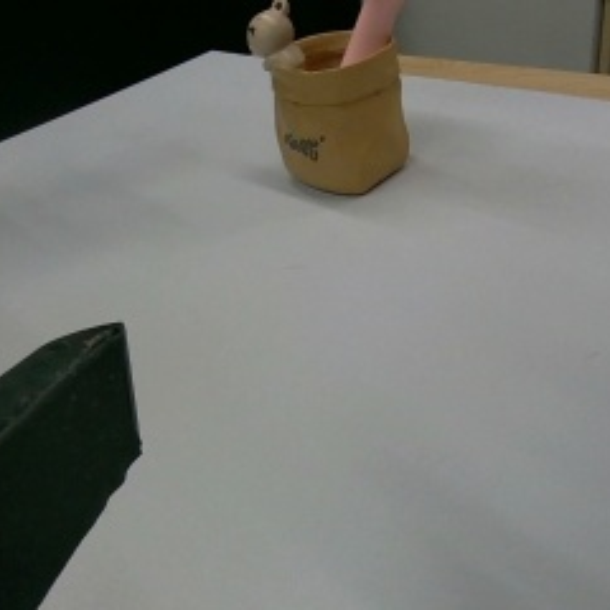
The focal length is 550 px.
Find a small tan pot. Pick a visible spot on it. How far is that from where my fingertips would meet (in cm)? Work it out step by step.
Where the fingertips would meet: pixel (396, 336), depth ≈ 11.2 cm
Small tan pot: pixel (339, 120), depth ≈ 30.9 cm
Ahead = object depth - fingertip depth = 30.9 - 11.2 = 19.7 cm
Right of the fingertips ≈ -1.6 cm
Down from the fingertips ≈ -10.9 cm
Straight-line distance = √(ahead² + right² + down²) = √(19.7² + (-1.6)² + (-10.9)²) = 22.6 cm
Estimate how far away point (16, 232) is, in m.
0.388
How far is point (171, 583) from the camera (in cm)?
17.2
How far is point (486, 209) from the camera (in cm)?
30.1
